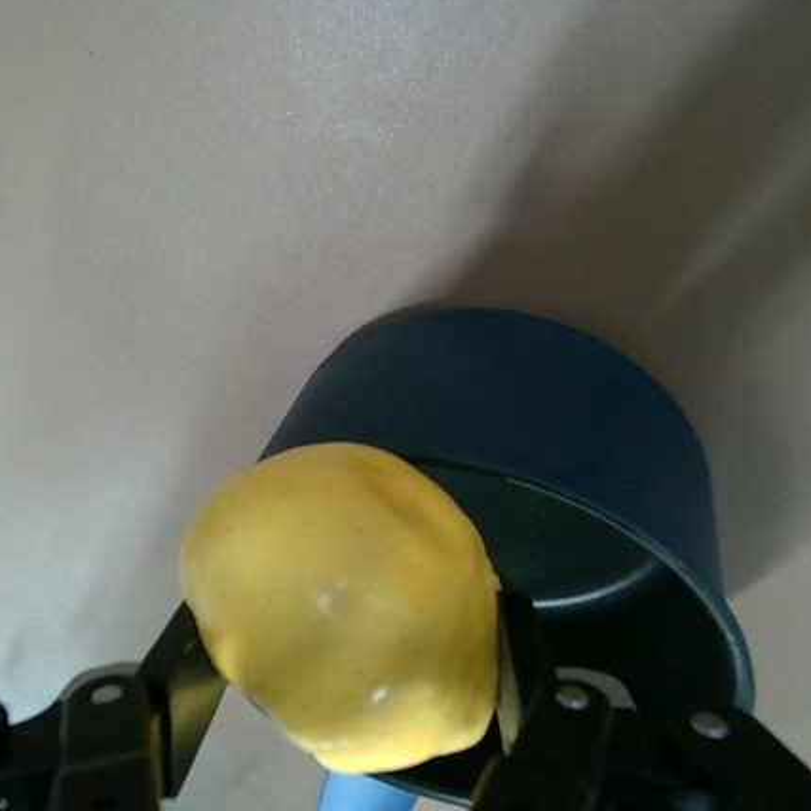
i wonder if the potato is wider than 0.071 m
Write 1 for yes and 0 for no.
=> 0
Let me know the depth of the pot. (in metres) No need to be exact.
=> Somewhere near 0.18 m.
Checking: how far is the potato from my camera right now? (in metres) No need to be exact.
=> It's roughly 0.12 m from the lens.
